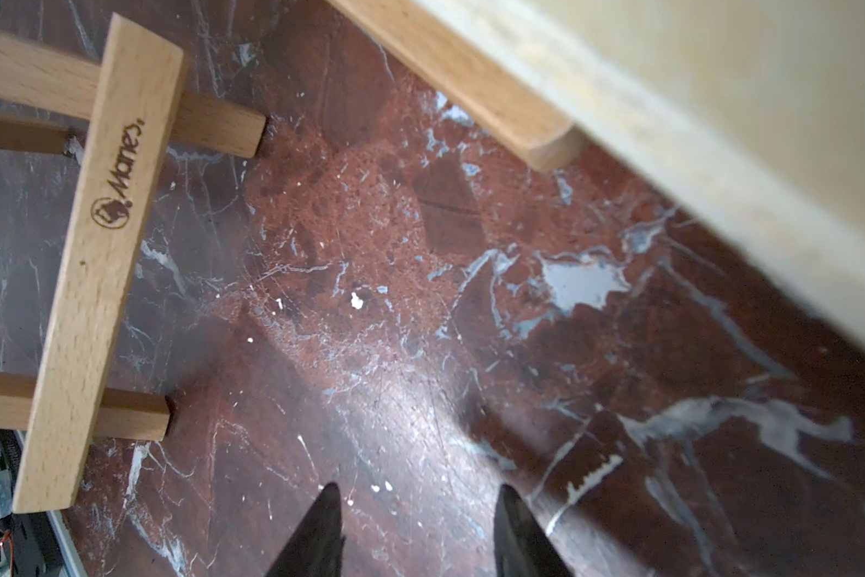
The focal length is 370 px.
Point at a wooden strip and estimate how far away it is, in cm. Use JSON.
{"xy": [144, 64], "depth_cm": 11.5}
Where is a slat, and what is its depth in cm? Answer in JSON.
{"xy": [505, 107], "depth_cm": 7.4}
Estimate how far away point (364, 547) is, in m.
0.14
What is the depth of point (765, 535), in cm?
8.5
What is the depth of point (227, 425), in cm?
18.1
